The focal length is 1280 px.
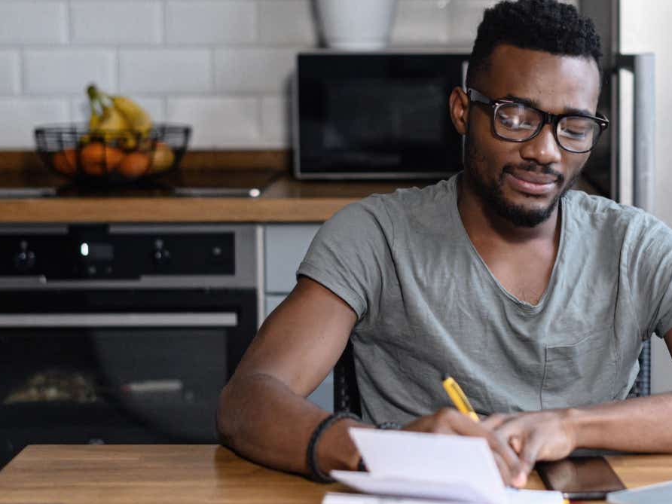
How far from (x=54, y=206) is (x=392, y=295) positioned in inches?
45.4

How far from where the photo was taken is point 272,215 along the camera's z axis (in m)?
2.70

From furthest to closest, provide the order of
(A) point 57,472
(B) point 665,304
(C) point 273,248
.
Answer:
(C) point 273,248 > (B) point 665,304 > (A) point 57,472

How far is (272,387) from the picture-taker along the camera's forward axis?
4.99 ft

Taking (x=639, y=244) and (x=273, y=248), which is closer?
(x=639, y=244)

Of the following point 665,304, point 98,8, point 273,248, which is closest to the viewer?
point 665,304

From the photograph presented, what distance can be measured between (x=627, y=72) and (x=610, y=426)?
1.25 meters

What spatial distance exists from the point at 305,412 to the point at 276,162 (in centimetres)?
202

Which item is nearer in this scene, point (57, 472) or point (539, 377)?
point (57, 472)

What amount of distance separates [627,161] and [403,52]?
642 millimetres

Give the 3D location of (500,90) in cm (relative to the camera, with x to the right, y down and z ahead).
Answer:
(23, -22, 176)

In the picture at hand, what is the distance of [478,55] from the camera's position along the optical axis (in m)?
1.82

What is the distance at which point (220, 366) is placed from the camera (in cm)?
278

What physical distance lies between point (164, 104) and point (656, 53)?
1378mm

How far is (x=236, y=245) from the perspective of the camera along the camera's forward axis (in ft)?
8.96

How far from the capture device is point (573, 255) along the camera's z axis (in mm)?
1794

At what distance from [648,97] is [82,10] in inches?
63.7

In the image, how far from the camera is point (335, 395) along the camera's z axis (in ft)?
5.98

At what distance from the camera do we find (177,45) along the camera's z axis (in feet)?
11.1

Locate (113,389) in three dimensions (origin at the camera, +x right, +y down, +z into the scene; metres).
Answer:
(-0.48, 0.30, 2.83)

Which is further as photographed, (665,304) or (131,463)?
(665,304)

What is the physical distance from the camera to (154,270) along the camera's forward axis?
9.03ft

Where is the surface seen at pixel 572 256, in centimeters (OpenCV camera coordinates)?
(33, 1, 179)
